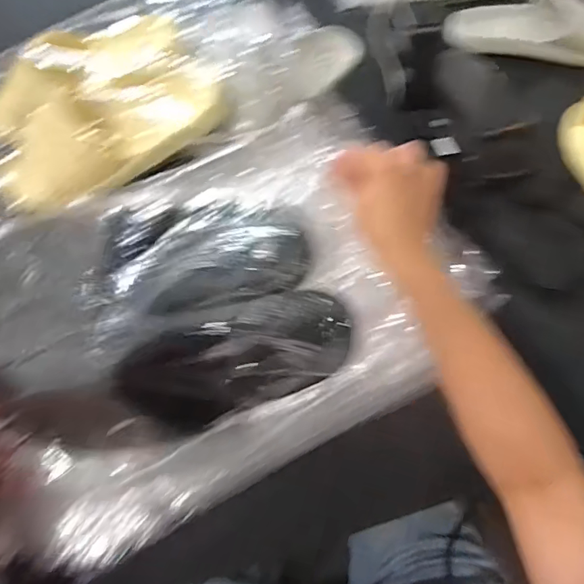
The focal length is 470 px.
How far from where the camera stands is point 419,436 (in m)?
0.638

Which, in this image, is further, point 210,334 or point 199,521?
point 199,521

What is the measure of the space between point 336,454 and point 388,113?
18.13 inches

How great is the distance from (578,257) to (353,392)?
0.992 feet

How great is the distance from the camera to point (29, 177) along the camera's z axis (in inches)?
21.95

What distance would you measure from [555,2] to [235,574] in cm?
87.6

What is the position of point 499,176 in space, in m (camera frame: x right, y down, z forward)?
(0.253, -0.141, 0.518)

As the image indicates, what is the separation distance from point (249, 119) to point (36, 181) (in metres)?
0.233

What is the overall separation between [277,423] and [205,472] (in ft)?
0.227

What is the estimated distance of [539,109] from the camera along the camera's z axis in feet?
1.887

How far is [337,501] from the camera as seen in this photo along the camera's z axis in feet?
2.117

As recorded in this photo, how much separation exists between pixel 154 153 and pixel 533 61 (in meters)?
0.513

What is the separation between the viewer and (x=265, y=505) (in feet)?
2.106

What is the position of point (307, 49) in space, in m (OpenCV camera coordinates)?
(0.024, -0.315, 0.594)

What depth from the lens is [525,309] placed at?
46.6 centimetres

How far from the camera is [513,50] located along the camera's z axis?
23.05 inches

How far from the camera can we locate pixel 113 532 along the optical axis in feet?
1.353

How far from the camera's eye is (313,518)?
2.106ft

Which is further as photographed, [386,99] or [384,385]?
[386,99]

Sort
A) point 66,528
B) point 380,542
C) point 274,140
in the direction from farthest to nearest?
1. point 380,542
2. point 274,140
3. point 66,528

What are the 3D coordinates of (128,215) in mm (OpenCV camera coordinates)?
(-124, -62, 404)

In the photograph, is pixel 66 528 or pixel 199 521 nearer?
pixel 66 528

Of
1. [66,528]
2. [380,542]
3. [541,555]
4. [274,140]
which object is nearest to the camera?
[541,555]
